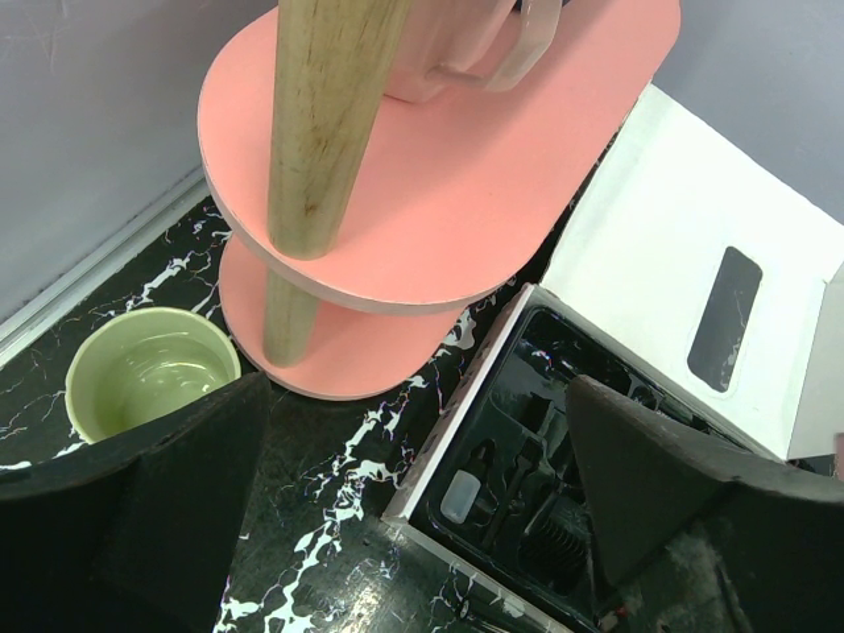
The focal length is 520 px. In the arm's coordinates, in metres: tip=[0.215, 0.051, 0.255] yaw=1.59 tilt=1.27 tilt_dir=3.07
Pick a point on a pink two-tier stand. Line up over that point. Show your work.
Pink two-tier stand: at (435, 172)
Going straight down, the gripper lands at: (319, 473)
Gap right in the picture: about 0.023 m
Gap up in the picture: about 0.124 m
Picture right, in the arm's axes = (cos(yaw), sin(yaw)) = (cos(1.59), sin(1.59)) = (-0.019, 1.000)
Picture up, in the arm's axes = (-sin(yaw), cos(yaw)) = (-1.000, -0.019)
Move = gap right * picture right + gap up * picture up = 0.023 * (-0.019, 1.000) + 0.124 * (-1.000, -0.019) = (-0.124, 0.021) m
Goal = tip + move = (0.215, 0.051) + (-0.124, 0.021) = (0.091, 0.072) m
Distance to move = sqrt((-0.124)^2 + 0.021^2) = 0.126 m
Lined up before the move (within 0.02 m)? 0.126 >= 0.02, so no
